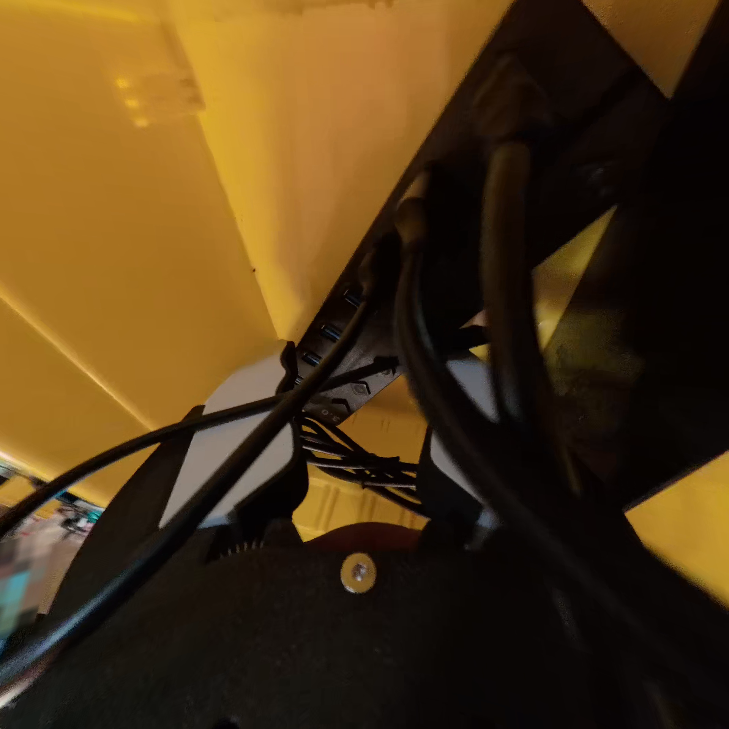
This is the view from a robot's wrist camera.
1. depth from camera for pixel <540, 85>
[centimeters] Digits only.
6.3
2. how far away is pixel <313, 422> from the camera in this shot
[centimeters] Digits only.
15.1
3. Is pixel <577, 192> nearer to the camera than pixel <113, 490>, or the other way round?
pixel <577, 192>
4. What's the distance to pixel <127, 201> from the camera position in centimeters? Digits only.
9.1
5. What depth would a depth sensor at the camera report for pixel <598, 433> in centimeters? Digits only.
9.0
